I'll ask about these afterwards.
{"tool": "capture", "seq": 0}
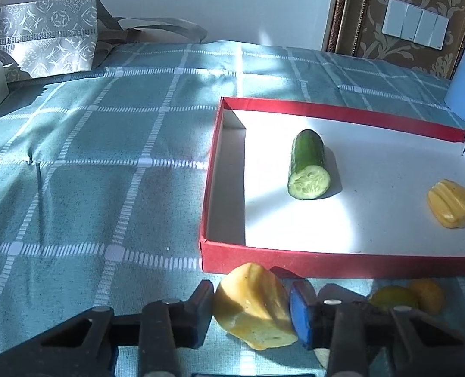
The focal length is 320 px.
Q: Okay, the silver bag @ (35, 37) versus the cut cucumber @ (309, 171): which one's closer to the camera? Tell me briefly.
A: the cut cucumber
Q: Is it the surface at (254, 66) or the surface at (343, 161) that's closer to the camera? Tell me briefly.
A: the surface at (343, 161)
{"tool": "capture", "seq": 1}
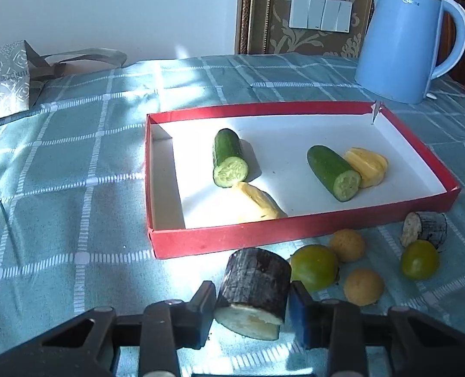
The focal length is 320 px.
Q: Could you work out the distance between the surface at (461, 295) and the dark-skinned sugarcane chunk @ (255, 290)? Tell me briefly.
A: That's roughly 21.4cm.
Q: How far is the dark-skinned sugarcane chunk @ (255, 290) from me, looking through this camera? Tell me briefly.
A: I'd estimate 13.3cm.
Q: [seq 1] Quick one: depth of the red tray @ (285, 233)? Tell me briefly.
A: 25.5cm or so.
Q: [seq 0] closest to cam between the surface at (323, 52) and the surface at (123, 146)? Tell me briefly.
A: That would be the surface at (123, 146).
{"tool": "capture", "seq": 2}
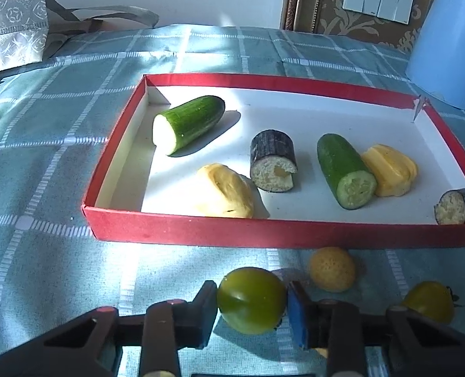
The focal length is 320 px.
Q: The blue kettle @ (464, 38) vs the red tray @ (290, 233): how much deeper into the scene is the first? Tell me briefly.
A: Something like 16.8cm.
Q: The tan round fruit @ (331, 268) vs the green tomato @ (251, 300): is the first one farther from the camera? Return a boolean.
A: true
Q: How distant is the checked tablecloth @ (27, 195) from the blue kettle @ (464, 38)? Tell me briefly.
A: About 58.9cm apart.
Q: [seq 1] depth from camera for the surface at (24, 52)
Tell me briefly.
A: 38.9cm from the camera.
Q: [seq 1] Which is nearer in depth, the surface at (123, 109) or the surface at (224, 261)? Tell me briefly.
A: It's the surface at (224, 261).
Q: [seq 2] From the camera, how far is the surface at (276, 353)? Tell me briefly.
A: I'd estimate 15.5cm.
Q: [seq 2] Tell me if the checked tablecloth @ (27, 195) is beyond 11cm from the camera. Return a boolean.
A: true
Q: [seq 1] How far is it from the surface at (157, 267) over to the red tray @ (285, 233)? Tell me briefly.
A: Around 10.6cm, point to point.
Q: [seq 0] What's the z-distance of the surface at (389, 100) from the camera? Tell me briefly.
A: Estimated at 43.8cm.
